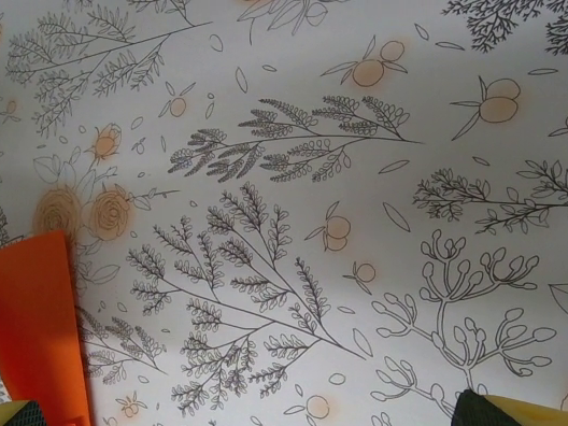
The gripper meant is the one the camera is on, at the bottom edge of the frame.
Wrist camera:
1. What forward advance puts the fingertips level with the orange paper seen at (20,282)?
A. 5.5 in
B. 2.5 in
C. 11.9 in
A. 5.5 in
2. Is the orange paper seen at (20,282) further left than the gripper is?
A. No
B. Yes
B. Yes
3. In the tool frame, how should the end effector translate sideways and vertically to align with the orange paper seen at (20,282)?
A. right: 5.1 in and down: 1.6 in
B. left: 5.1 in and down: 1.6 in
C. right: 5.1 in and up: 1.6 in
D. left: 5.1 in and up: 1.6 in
B. left: 5.1 in and down: 1.6 in
